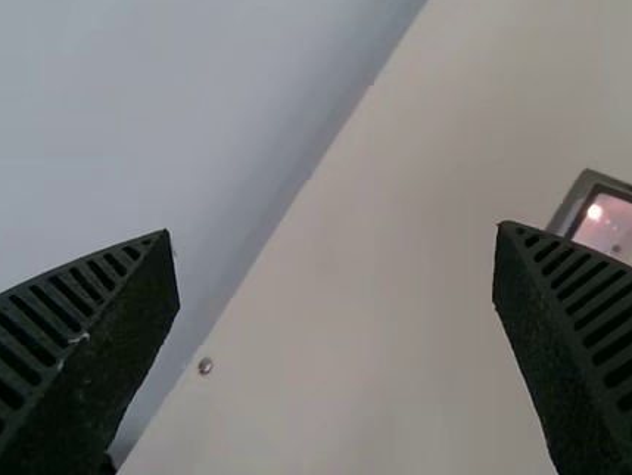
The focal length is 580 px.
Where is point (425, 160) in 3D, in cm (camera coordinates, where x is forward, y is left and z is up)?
(42.5, -8.2, 5.8)

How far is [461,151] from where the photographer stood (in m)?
0.407

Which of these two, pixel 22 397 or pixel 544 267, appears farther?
pixel 544 267

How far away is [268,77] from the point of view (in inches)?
18.30

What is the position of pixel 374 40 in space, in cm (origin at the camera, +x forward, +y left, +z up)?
(50.5, -5.3, 17.3)

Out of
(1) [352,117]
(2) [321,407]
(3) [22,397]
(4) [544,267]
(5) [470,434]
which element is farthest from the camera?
(1) [352,117]

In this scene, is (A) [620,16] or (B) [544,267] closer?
(B) [544,267]

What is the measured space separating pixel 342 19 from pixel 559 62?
0.607 feet

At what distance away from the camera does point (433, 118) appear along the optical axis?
435mm

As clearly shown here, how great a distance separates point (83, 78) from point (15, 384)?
0.355 meters

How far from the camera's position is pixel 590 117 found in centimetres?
35.5

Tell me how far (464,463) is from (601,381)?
0.871 feet

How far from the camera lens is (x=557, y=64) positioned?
38.5 centimetres

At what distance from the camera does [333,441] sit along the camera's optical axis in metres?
0.378

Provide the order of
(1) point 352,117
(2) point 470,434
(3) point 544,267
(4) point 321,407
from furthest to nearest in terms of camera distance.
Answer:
1. (1) point 352,117
2. (4) point 321,407
3. (2) point 470,434
4. (3) point 544,267

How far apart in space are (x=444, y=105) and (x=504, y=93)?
0.048m

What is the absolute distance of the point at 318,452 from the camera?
381 millimetres

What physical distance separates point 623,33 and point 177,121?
32.0cm

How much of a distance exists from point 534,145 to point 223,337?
283 mm

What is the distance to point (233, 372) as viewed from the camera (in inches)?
17.95

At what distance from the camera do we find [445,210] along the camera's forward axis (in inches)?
15.62

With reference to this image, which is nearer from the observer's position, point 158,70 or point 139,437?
point 158,70

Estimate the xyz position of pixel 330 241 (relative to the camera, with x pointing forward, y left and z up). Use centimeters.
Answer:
(45.0, -1.2, -0.3)
